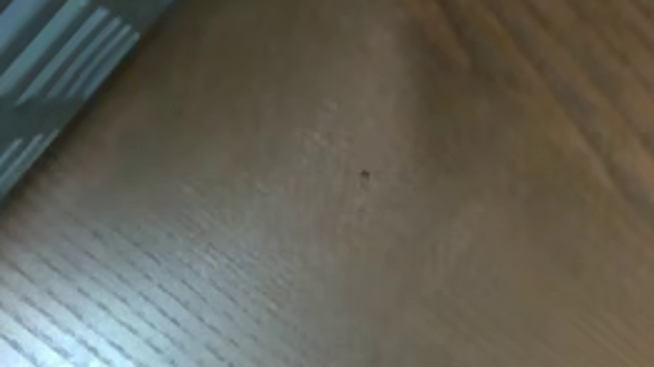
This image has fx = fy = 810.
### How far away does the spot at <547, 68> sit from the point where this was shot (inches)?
11.9 in

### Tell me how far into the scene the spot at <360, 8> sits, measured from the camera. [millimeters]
301 mm

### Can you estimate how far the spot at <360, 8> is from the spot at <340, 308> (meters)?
0.109 m

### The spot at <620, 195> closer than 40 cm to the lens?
yes

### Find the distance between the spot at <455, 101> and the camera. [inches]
11.9 in

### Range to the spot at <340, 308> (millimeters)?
304 mm

